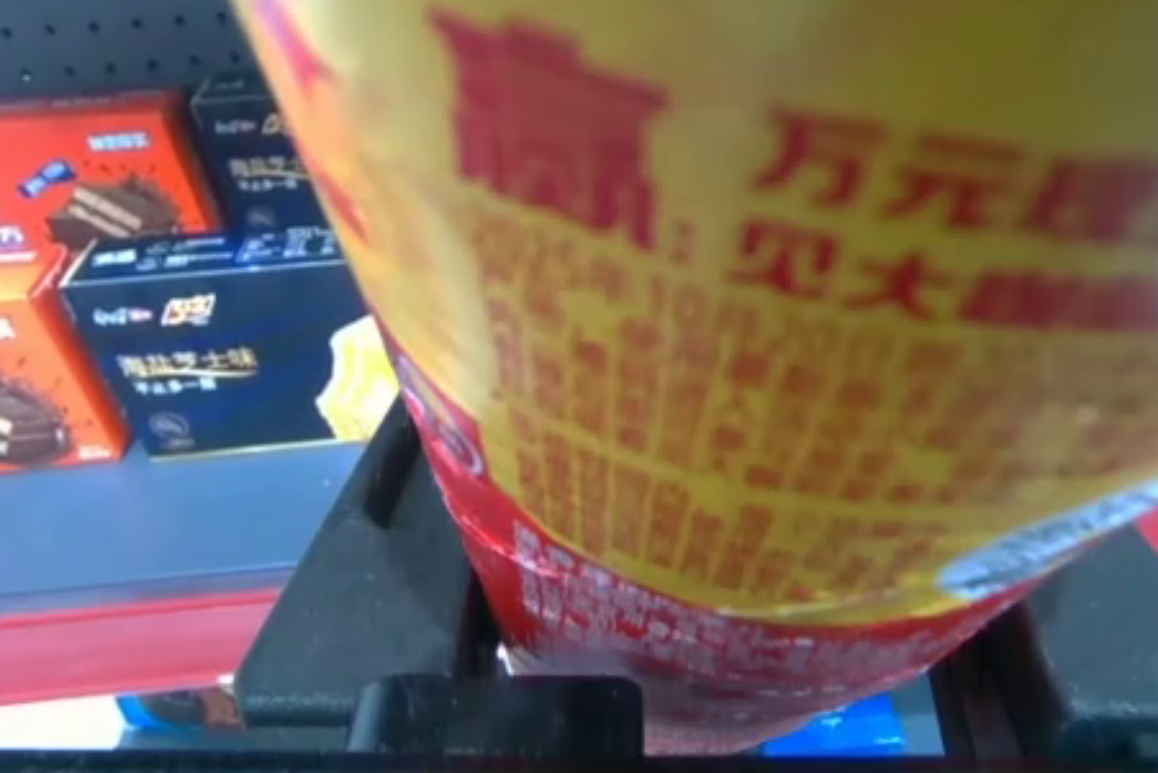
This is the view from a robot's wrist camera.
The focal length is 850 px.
- How wide is the dark blue carton near <211, 312>, for grasping purposes?
- around 10 centimeters
- Estimate how far from the lens the dark blue carton near <211, 312> is.
- around 35 centimeters
